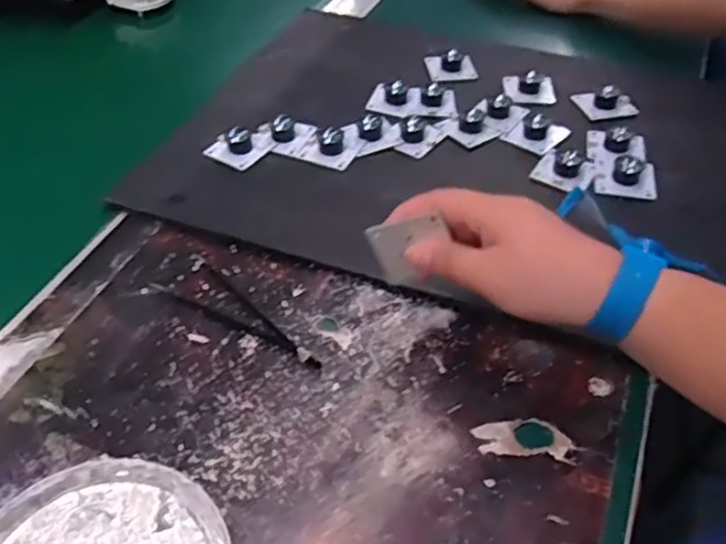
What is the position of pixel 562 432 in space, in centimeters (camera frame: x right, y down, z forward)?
(11.2, 9.1, 37.8)

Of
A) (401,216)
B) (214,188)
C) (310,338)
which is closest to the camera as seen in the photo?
(401,216)

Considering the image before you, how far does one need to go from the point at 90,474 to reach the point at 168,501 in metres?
0.045

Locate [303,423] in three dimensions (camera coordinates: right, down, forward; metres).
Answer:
(-0.034, 0.087, 0.383)

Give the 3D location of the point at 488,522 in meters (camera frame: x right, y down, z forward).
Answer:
(0.064, 0.129, 0.342)

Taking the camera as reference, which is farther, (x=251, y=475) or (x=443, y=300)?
(x=443, y=300)

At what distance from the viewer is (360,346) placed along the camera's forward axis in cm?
42.2

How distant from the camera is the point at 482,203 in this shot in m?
0.369

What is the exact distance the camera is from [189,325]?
43.3 centimetres

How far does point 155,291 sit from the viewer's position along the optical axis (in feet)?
1.493

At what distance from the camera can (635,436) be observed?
1.239 ft

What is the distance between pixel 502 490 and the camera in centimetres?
35.5

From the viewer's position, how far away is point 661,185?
53.5cm

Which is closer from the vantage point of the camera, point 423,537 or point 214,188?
point 423,537

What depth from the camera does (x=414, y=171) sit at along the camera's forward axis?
21.44 inches

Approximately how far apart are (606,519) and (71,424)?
0.295 metres

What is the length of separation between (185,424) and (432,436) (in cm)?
14.0

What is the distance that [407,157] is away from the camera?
0.556 meters

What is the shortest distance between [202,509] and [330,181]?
0.915ft

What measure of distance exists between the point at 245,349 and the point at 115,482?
10.8 centimetres

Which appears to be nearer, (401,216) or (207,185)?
(401,216)

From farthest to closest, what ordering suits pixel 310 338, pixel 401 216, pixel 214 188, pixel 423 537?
pixel 214 188 → pixel 310 338 → pixel 401 216 → pixel 423 537

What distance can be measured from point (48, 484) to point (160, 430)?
0.204 ft
